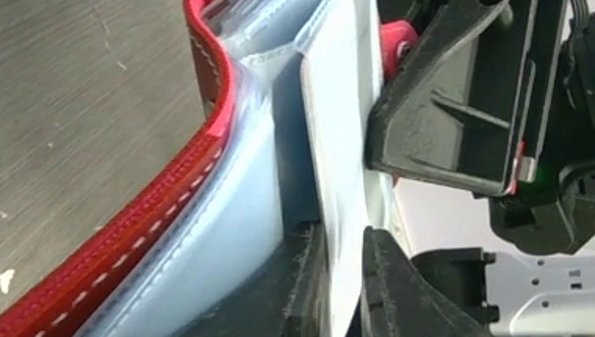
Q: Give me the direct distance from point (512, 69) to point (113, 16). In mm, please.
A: 245
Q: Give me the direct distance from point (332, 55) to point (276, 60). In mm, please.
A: 18
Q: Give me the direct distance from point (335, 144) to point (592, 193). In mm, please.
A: 249
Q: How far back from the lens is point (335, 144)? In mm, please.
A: 149
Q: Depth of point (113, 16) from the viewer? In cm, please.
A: 38.8
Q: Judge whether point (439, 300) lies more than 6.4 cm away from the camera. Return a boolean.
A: true
